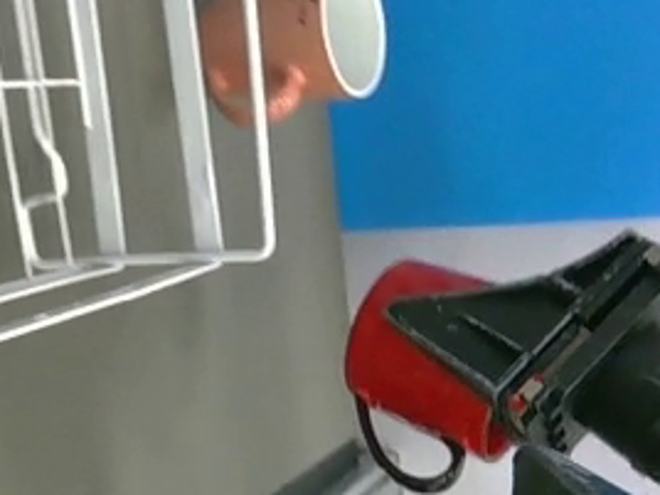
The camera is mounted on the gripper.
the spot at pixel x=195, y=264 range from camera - 0.433 metres
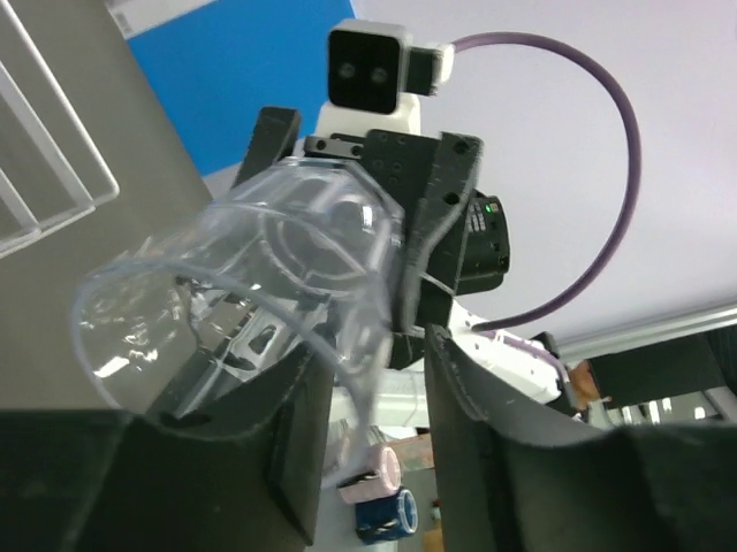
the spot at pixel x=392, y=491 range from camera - 0.757 metres
